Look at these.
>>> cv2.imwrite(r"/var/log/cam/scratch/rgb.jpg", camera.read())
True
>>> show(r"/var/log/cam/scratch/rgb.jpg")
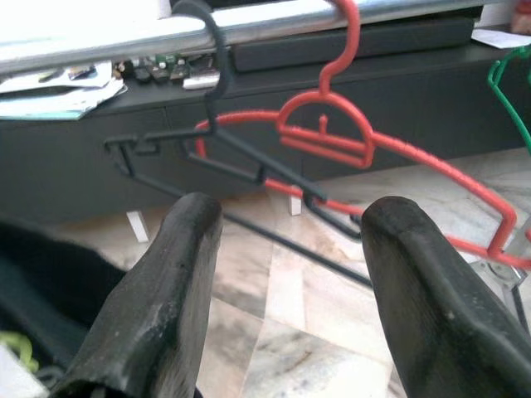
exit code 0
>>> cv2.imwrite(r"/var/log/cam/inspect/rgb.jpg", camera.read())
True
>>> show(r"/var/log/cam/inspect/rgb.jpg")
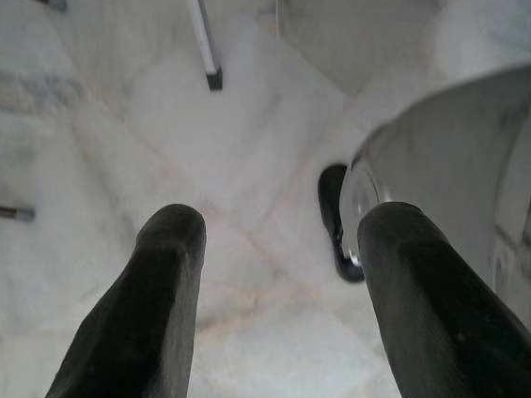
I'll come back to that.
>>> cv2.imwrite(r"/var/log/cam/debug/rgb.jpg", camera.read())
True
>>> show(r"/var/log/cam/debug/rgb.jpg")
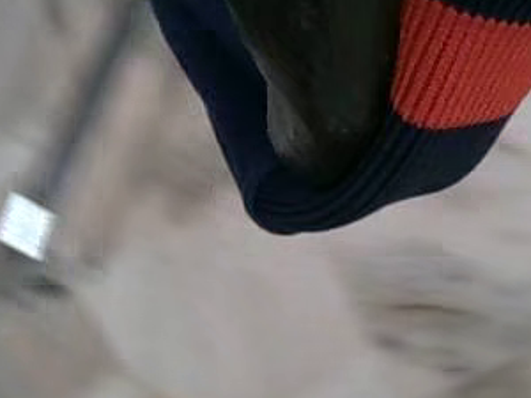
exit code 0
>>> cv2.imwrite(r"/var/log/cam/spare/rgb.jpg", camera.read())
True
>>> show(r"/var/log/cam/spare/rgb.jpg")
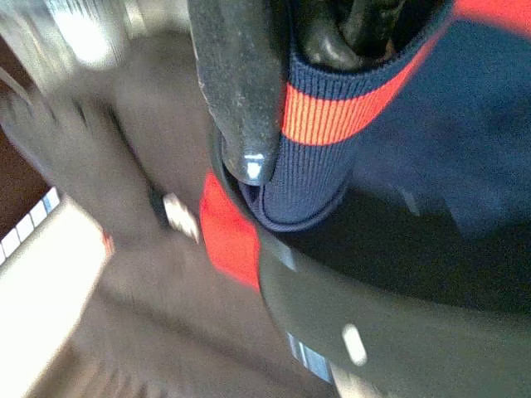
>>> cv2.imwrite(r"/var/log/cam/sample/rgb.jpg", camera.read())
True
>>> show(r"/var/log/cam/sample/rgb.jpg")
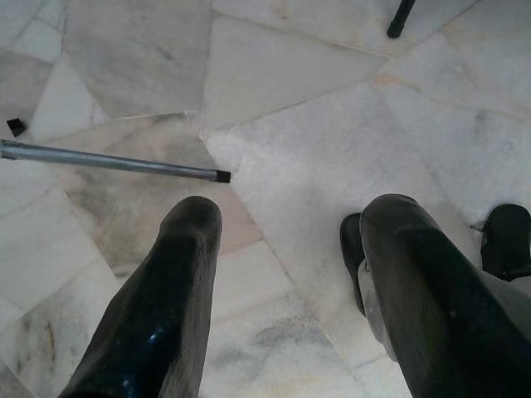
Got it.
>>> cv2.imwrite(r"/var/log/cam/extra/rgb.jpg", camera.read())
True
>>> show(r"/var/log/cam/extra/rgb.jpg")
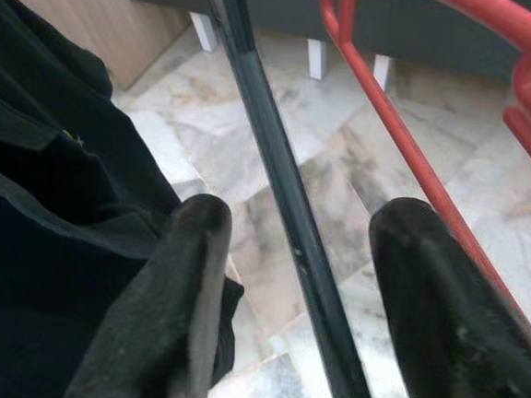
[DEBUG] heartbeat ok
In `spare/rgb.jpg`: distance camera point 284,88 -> The depth is 60 mm.
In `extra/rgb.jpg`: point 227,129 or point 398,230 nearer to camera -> Point 398,230 is nearer the lens.
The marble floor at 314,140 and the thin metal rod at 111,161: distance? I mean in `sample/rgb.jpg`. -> Just about 336 mm.
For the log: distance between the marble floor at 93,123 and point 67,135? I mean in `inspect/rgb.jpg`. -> The distance is about 54 mm.
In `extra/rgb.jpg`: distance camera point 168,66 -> The depth is 1265 mm.
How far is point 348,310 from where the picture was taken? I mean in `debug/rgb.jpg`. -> It's about 829 mm away.
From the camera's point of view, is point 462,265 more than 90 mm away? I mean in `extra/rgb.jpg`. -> no
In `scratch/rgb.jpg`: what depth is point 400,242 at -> Maybe 78 mm.
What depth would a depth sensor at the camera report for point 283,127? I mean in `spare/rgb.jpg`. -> 67 mm from the camera.
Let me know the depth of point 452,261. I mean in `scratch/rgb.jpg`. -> Approximately 68 mm.
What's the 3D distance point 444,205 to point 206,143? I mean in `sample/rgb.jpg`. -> 438 mm or so.
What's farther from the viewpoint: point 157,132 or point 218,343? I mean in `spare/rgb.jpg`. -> Point 218,343 sits farther back.
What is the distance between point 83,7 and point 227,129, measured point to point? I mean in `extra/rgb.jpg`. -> About 497 mm, straight-line.
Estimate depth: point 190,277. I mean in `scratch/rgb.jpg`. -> 66 mm.
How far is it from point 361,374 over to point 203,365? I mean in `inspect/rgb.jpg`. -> approx 258 mm
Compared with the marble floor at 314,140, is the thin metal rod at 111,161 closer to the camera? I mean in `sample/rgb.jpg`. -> yes
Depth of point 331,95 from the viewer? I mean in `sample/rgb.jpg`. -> It's 590 mm away.
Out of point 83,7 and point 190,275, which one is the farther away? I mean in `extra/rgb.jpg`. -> Point 83,7, by depth.
